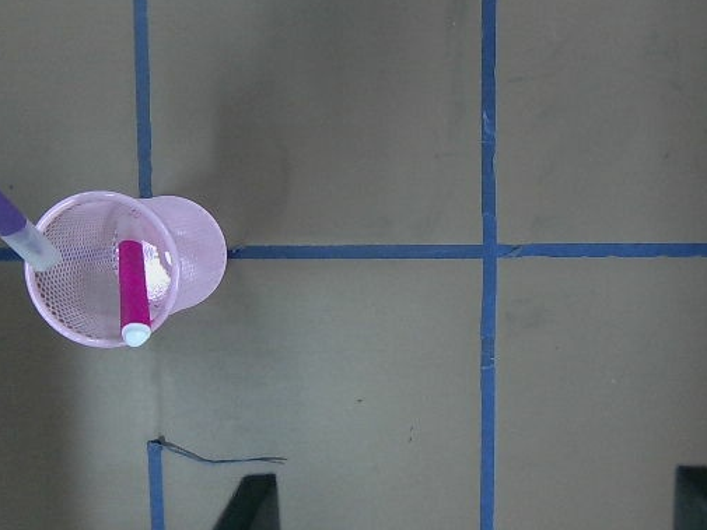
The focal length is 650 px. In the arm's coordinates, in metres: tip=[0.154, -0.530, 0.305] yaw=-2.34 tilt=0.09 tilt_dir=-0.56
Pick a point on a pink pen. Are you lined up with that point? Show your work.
Pink pen: at (133, 285)
Where the gripper would land: (451, 319)
Error right in the image ~ -0.189 m
Error up in the image ~ 0.036 m
Image right, in the arm's axes = (cos(yaw), sin(yaw)) = (cos(-2.34), sin(-2.34)) = (-0.696, -0.718)
Image up, in the arm's axes = (-sin(yaw), cos(yaw)) = (0.718, -0.696)
Move = error right * image right + error up * image up = -0.189 * (-0.696, -0.718) + 0.036 * (0.718, -0.696) = (0.157, 0.111) m
Target = tip + move = (0.154, -0.530) + (0.157, 0.111) = (0.311, -0.419) m
Distance to move = sqrt(0.157**2 + 0.111**2) = 0.192 m
Lined up (within 0.02 m)? 0.192 >= 0.02, so no
